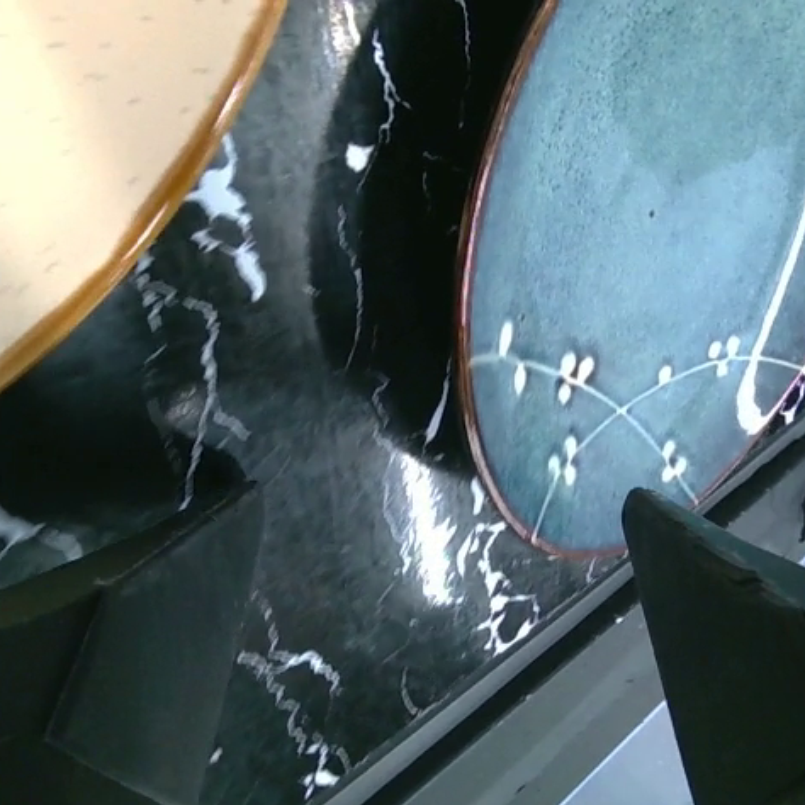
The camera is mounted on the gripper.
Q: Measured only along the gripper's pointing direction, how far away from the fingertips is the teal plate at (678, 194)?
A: About 3.9 in, forward only.
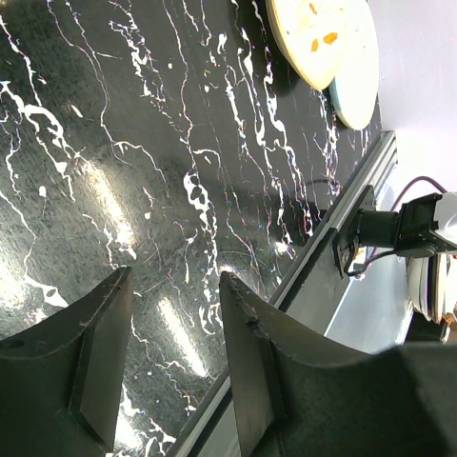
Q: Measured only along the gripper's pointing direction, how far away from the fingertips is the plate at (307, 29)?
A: About 16.3 in, forward only.
